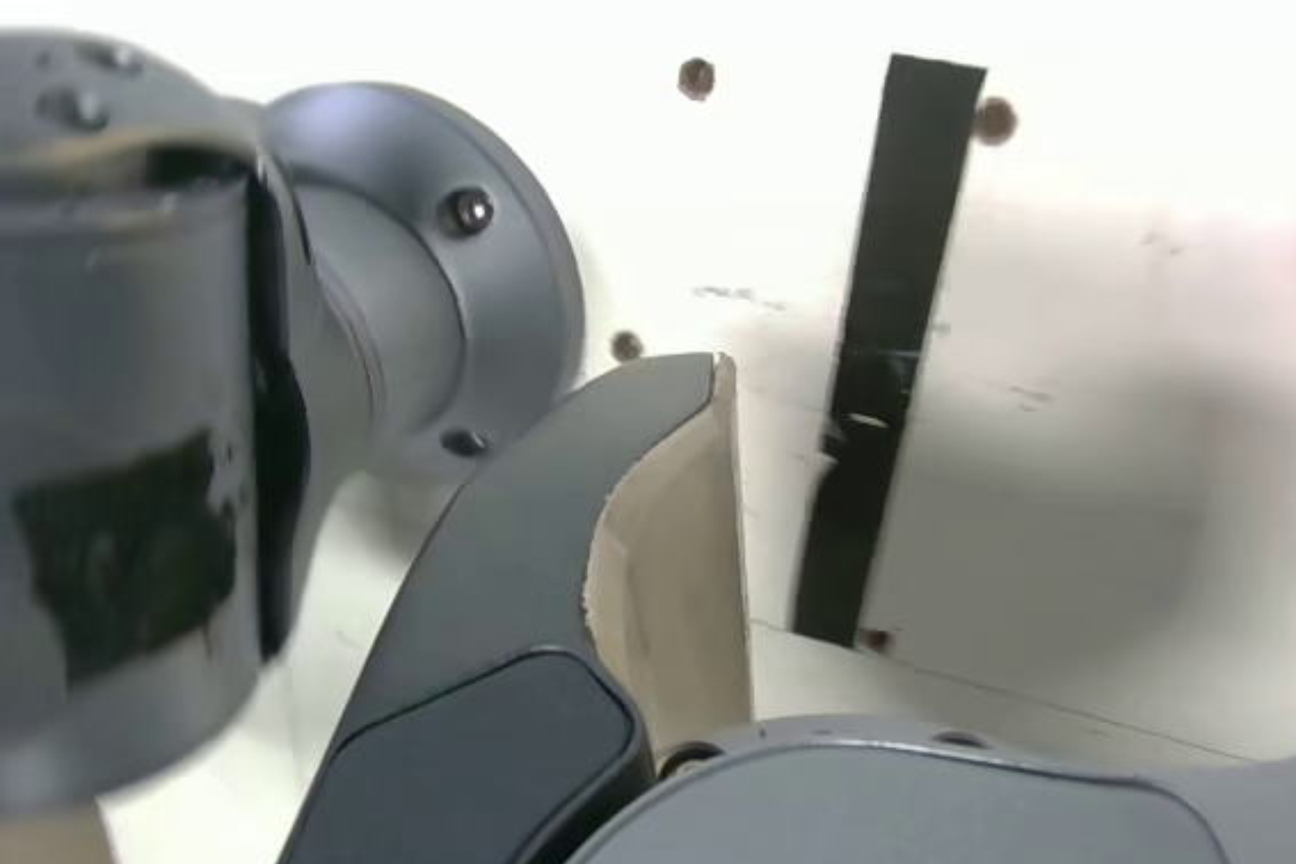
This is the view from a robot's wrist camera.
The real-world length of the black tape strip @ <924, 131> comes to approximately 0.149 m.
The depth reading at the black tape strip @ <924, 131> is 0.189 m.
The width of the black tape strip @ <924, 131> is 0.019 m.
